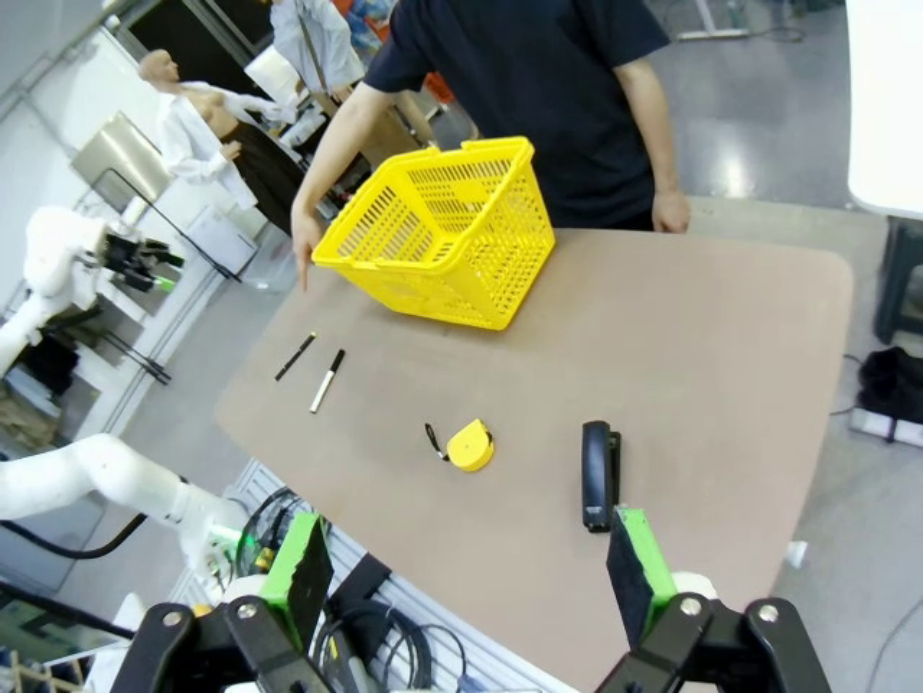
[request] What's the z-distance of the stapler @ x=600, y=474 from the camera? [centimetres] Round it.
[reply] 53 centimetres
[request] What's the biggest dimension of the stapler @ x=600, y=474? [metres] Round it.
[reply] 0.12 metres
